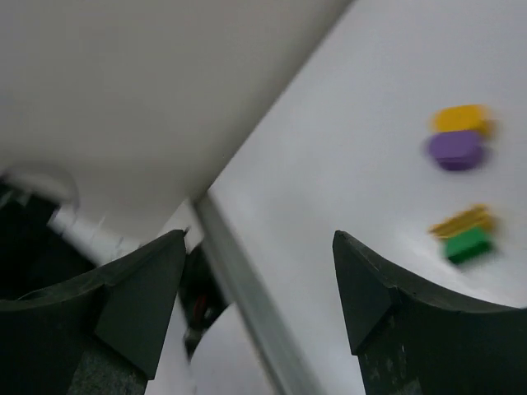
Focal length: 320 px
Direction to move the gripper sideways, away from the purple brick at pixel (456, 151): left.
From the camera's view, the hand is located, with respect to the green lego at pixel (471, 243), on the left.
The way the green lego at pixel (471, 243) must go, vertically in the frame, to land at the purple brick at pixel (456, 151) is up.
